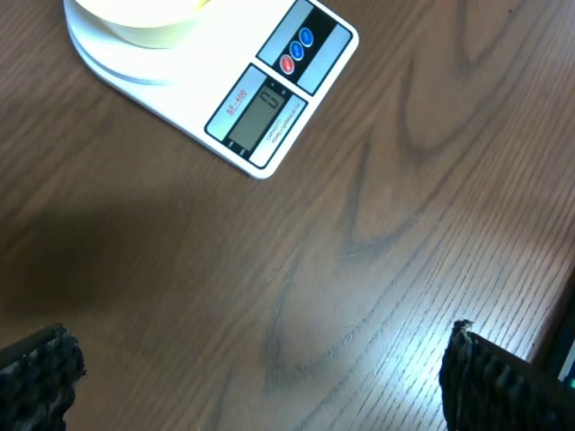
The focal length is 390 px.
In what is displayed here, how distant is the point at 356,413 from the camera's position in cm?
28.8

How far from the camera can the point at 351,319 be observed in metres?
0.30

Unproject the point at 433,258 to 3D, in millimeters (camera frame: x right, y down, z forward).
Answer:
(114, 34, 315)

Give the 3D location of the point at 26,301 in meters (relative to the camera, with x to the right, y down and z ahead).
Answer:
(-0.194, 0.064, 0.276)

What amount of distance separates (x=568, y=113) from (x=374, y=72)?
0.17m

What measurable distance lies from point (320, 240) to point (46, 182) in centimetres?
21.9

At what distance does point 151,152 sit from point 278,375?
7.78 inches

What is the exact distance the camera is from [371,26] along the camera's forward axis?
13.54 inches

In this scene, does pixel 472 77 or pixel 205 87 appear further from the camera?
pixel 472 77

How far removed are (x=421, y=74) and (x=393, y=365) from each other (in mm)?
241

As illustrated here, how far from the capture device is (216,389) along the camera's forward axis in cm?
28.0

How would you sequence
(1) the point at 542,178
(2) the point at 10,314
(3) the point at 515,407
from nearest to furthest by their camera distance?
1. (3) the point at 515,407
2. (2) the point at 10,314
3. (1) the point at 542,178

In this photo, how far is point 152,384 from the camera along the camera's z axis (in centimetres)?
27.6

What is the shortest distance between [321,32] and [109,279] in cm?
25.7

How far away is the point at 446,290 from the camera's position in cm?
31.1

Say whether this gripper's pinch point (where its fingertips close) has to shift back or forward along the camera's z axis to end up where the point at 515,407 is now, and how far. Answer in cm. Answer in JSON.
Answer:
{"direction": "back", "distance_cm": 1.9}

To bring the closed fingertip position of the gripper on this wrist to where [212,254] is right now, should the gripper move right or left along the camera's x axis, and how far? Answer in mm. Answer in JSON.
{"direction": "left", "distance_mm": 51}

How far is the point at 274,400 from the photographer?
0.28 meters

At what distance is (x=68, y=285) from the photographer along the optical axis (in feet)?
0.92

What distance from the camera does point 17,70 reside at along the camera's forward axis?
305 millimetres

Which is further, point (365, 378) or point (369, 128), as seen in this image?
point (369, 128)

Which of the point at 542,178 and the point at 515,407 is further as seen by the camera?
the point at 542,178

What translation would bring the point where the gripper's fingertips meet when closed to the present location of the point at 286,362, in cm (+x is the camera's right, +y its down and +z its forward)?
(0.6, 7.5, 19.4)

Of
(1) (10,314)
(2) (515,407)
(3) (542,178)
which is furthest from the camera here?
(3) (542,178)

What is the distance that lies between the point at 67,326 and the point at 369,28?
34.6cm

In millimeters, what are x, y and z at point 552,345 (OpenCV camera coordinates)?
(205, 101, 310)

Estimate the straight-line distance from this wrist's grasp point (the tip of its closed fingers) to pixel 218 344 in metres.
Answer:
0.21
